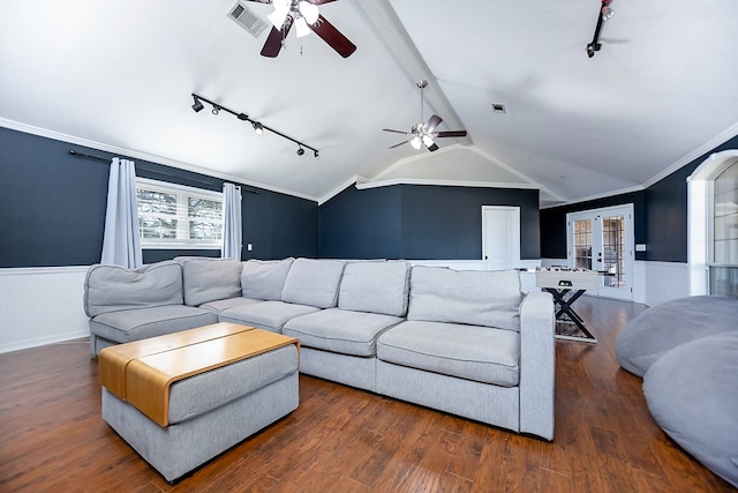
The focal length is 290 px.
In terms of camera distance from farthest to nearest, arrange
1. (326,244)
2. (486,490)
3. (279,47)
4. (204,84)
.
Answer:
(326,244), (204,84), (279,47), (486,490)

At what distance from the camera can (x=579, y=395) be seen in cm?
217

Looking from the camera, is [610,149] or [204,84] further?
[610,149]

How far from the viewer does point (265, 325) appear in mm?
2602

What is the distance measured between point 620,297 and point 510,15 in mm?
6409

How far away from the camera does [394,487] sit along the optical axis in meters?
1.32

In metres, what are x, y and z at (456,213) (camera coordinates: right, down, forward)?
(2.10, -0.80, 6.94)

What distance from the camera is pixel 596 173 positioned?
18.9 feet

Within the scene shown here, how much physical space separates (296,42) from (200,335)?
3.41 meters

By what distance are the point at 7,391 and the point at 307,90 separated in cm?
435

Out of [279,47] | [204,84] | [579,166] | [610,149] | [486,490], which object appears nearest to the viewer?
[486,490]

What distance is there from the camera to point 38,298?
3344mm

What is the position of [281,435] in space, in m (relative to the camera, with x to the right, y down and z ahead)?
(-0.52, 1.12, 1.71)

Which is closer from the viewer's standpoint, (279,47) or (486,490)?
(486,490)

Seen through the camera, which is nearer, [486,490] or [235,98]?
[486,490]

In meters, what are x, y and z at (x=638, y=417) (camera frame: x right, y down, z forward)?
(1.76, 1.11, 1.88)

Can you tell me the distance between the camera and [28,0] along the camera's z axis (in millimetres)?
2303

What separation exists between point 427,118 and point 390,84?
54.7 inches

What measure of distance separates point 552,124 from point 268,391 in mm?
5062

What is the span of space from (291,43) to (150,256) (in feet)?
12.0

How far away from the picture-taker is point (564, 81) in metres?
3.28

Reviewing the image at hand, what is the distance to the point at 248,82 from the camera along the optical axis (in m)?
3.73

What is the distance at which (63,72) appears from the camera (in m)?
2.88
